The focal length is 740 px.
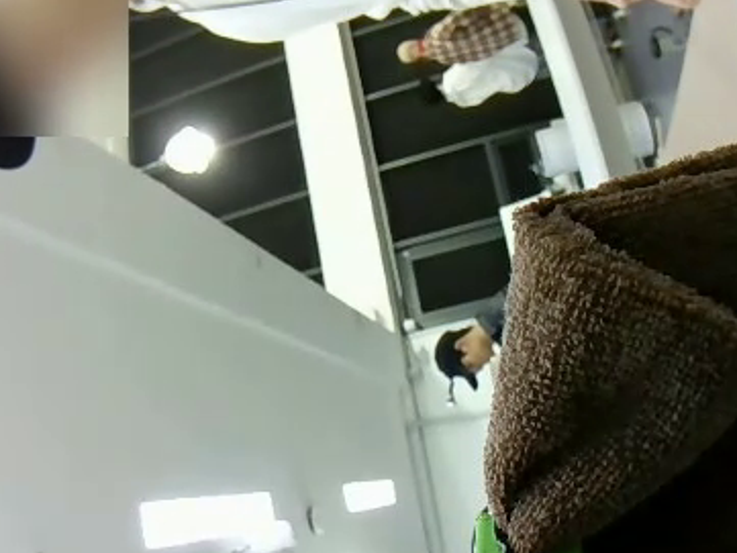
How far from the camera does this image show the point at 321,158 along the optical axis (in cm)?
597.4

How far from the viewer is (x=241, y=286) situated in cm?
388.8

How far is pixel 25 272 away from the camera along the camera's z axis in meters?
2.296

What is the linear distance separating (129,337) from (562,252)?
2.833 metres

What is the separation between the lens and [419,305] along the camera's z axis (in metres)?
6.030

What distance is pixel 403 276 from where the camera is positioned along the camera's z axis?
6061mm

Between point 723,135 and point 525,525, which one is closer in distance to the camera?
point 525,525

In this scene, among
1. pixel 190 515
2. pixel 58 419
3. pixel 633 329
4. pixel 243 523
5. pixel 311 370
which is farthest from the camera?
pixel 311 370

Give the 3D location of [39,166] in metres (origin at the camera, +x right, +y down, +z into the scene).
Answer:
(-1.184, -0.414, 2.504)

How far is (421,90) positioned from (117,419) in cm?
450.5

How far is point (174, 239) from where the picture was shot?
10.935 feet

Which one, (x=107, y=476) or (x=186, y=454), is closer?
(x=107, y=476)

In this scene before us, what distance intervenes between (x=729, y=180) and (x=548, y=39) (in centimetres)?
229.3

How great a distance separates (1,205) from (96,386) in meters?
0.718

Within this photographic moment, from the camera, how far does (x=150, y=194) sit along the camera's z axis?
3.231 m

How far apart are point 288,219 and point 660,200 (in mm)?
5835

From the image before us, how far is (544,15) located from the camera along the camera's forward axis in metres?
2.231

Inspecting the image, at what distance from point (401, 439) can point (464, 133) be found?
8.494ft

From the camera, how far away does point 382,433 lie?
17.476ft

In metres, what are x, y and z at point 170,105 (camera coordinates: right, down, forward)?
(-1.706, -1.500, 6.198)

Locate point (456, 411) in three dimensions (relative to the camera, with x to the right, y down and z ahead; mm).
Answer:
(670, 1022, 5583)

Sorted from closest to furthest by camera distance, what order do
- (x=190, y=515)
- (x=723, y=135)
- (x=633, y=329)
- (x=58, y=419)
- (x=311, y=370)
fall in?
(x=633, y=329)
(x=723, y=135)
(x=58, y=419)
(x=190, y=515)
(x=311, y=370)

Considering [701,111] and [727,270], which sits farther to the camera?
[701,111]
